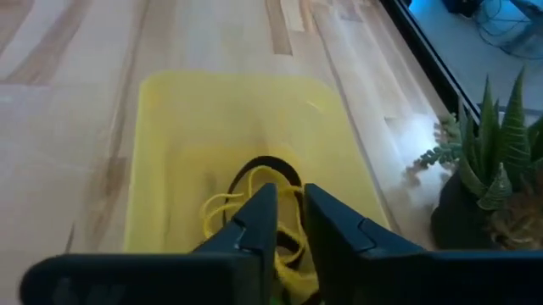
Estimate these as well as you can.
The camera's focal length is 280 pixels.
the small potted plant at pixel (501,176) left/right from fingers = Right 4.3 inches
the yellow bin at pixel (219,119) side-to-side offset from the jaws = Left 1.9 inches
